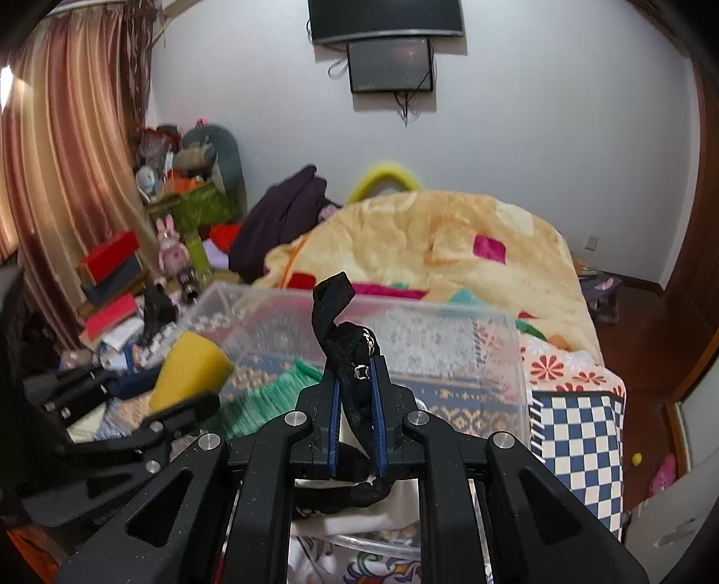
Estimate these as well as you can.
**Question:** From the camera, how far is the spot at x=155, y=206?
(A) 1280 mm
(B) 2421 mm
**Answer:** (A) 1280 mm

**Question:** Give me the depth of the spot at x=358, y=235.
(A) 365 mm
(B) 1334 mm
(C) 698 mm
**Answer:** (C) 698 mm

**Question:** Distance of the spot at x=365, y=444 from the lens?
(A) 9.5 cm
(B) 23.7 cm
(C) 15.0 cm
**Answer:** (A) 9.5 cm

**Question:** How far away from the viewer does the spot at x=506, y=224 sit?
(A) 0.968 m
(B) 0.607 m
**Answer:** (B) 0.607 m

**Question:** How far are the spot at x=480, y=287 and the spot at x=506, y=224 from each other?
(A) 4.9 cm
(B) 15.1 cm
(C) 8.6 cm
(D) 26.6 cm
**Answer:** (D) 26.6 cm

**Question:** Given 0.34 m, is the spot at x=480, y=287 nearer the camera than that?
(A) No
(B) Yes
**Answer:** (A) No

